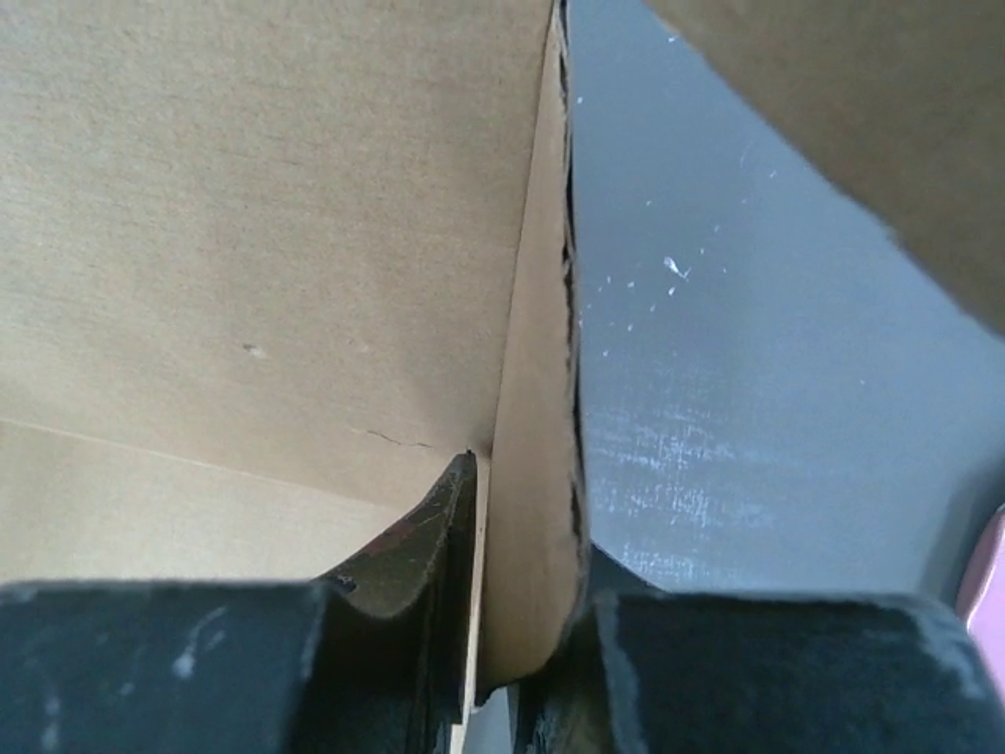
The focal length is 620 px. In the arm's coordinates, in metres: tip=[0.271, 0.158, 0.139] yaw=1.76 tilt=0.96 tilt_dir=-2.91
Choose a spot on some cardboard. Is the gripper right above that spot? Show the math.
Cardboard: pixel (239, 451)
Going straight down, the gripper lands at: (505, 453)
Error right in the picture ≈ -0.116 m
Error up in the picture ≈ 0.000 m
Picture right, in the arm's axes = (cos(yaw), sin(yaw)) = (cos(1.76), sin(1.76)) = (-0.188, 0.982)
Picture up, in the arm's axes = (-sin(yaw), cos(yaw)) = (-0.982, -0.188)
Move = error right * picture right + error up * picture up = -0.116 * (-0.188, 0.982) + 0.000 * (-0.982, -0.188) = (0.022, -0.114) m
Target = tip + move = (0.271, 0.158) + (0.022, -0.114) = (0.293, 0.044) m
Length of the move = sqrt(0.022^2 + (-0.114)^2) = 0.116 m
Lined up (within 0.02 m)? 0.116 >= 0.02, so no
